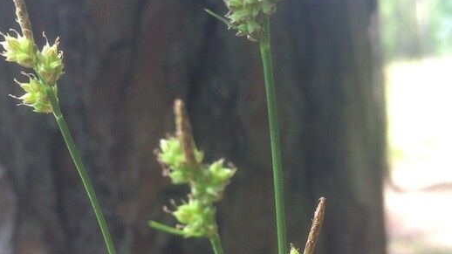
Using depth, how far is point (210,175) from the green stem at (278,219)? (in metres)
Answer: 0.022 m
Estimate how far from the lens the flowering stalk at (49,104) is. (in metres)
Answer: 0.160 m
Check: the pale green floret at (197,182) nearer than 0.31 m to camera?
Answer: yep
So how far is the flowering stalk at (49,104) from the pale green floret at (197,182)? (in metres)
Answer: 0.033 m
